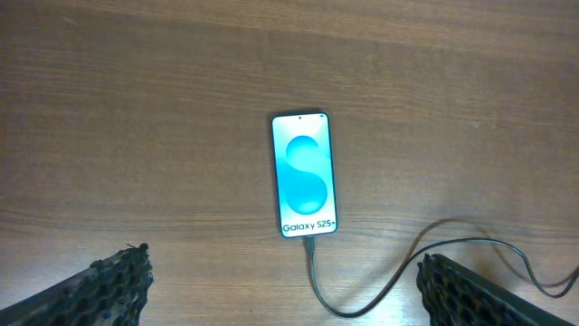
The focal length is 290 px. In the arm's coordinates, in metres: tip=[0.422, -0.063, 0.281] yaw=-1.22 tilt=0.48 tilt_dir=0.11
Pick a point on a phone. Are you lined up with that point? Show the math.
Phone: pixel (300, 130)
Going straight down, the gripper lands at: (261, 191)
Offset right in the picture ≈ 0.049 m
Offset up in the picture ≈ 0.079 m
Picture right, in the arm's axes = (cos(yaw), sin(yaw)) = (cos(-1.22), sin(-1.22)) = (0.344, -0.939)
Picture up, in the arm's axes = (-sin(yaw), cos(yaw)) = (0.939, 0.344)
Move = offset right × picture right + offset up × picture up = 0.049 × (0.344, -0.939) + 0.079 × (0.939, 0.344) = (0.091, -0.019) m
New position = tip + move = (0.422, -0.063) + (0.091, -0.019) = (0.513, -0.082) m
Length of the move = √(0.091² + (-0.019)²) = 0.093 m
Lined up (within 0.02 m)? 0.093 ≥ 0.02, so no
